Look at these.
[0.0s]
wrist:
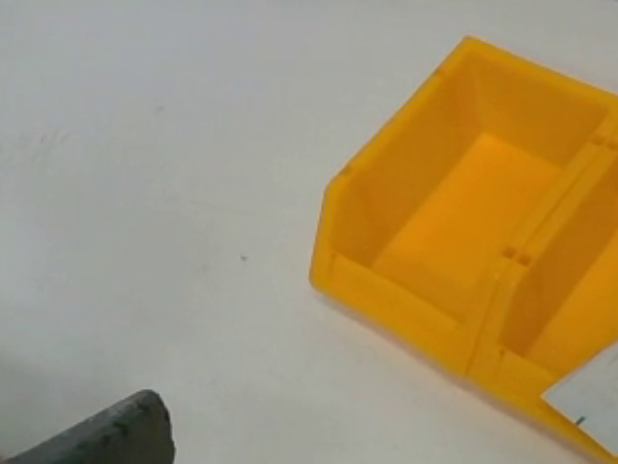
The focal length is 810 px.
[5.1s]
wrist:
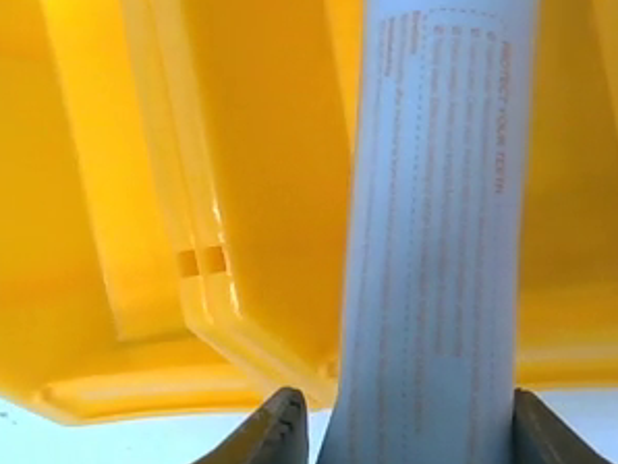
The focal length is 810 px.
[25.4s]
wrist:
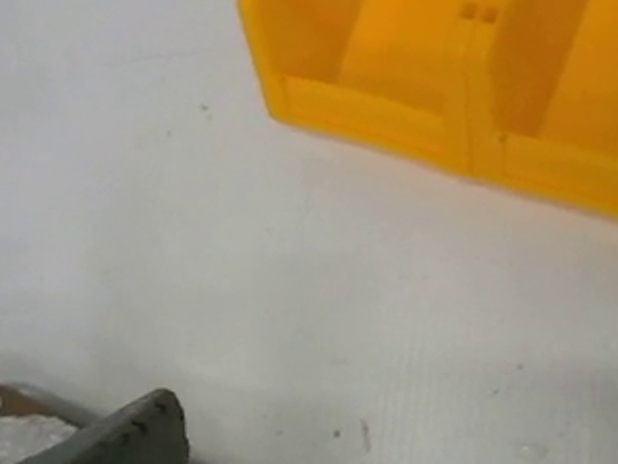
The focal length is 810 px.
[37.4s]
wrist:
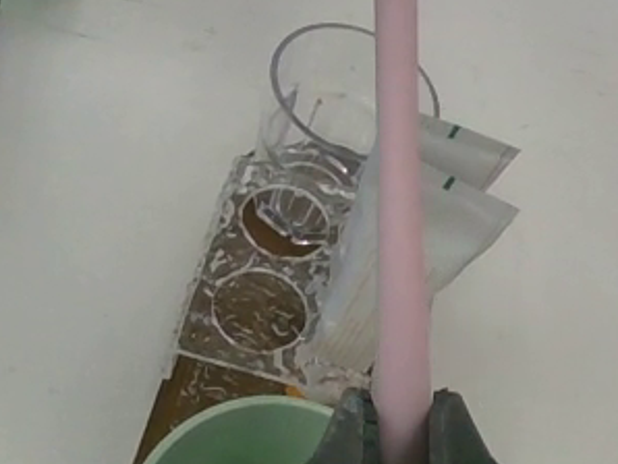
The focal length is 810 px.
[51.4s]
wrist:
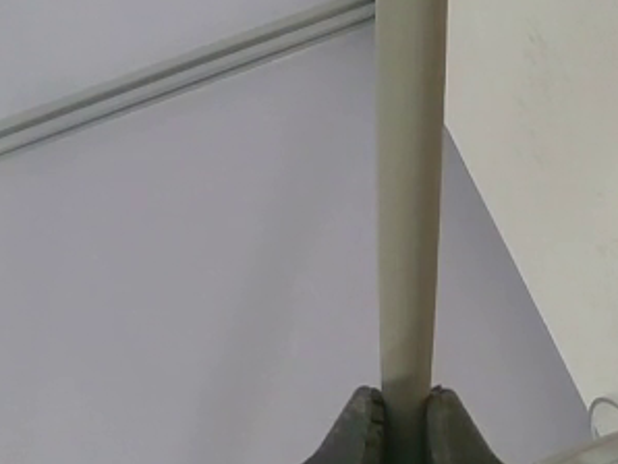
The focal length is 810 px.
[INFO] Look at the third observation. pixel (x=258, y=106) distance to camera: 18.5 inches
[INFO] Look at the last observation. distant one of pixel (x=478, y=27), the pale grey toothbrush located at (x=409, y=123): pixel (x=478, y=27)
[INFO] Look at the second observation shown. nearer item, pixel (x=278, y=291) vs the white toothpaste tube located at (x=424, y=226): the white toothpaste tube located at (x=424, y=226)
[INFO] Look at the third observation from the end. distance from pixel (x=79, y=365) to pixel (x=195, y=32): 8.4 inches
